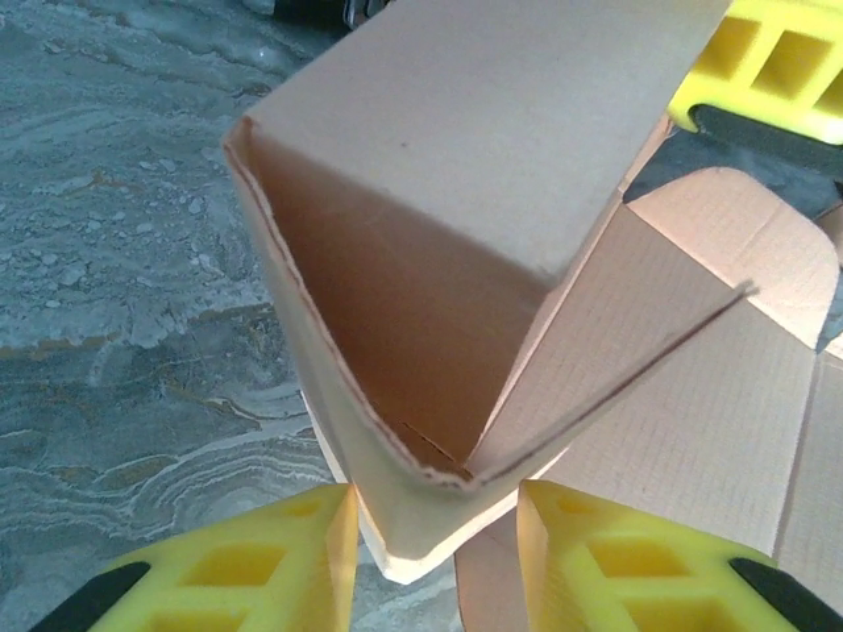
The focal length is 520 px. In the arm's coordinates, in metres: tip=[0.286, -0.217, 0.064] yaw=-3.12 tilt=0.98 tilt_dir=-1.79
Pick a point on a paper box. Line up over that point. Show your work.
Paper box: at (725, 447)
Spot straight below the gripper: (375, 536)
Offset right in the image: about 0.121 m
Offset up in the image: about 0.030 m
Image right, in the arm's axes = (cos(yaw), sin(yaw)) = (cos(-3.12), sin(-3.12)) = (-1.000, -0.022)
Image up, in the arm's axes = (-sin(yaw), cos(yaw)) = (0.022, -1.000)
Move = offset right * image right + offset up * image up = 0.121 * (-1.000, -0.022) + 0.030 * (0.022, -1.000) = (-0.120, -0.033) m
Target = tip + move = (0.286, -0.217) + (-0.120, -0.033) = (0.166, -0.250) m
Distance to move = sqrt((-0.120)^2 + (-0.033)^2) = 0.124 m
Lined up before the move (within 0.02 m)? 0.124 >= 0.02, so no
